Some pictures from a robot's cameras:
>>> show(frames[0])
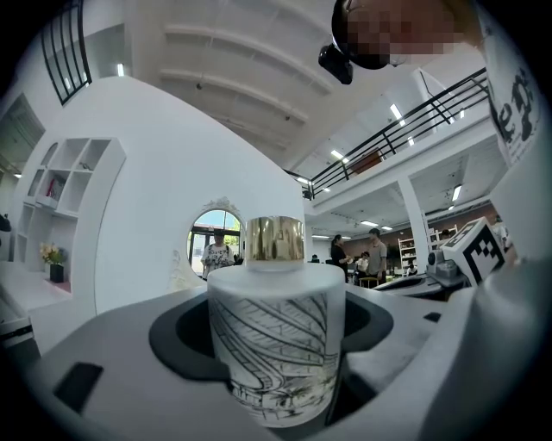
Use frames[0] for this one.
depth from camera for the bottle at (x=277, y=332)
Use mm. 59 mm.
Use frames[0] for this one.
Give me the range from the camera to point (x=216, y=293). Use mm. 73 mm.
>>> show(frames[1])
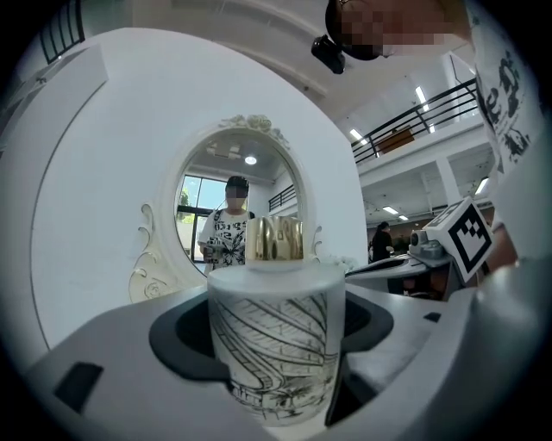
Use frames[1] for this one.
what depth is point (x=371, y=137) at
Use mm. 2610 mm.
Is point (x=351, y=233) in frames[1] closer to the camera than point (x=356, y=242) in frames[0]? Yes.
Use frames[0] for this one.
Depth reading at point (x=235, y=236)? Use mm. 1043 mm.
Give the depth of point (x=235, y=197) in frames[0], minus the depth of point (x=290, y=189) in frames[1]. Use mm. 551 mm.
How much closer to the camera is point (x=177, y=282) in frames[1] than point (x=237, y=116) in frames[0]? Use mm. 3570 mm.
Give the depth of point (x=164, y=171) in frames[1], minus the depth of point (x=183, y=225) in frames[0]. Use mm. -539 mm.
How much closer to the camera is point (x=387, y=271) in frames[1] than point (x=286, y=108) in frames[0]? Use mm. 3473 mm.
